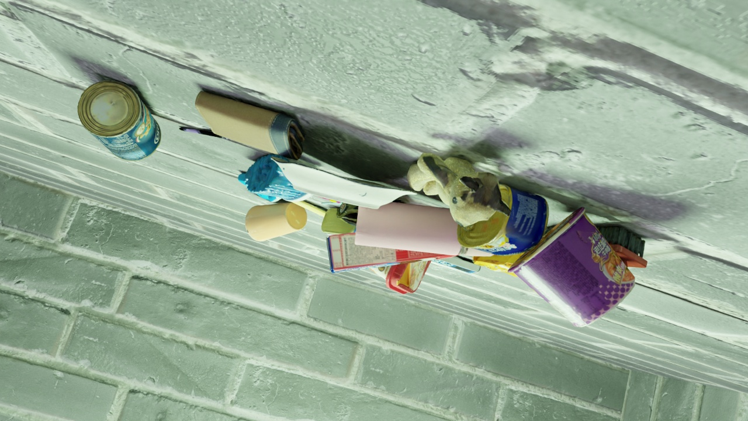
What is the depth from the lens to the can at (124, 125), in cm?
70.3
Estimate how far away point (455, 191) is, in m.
0.539
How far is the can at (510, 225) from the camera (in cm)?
63.1
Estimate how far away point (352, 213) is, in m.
0.826
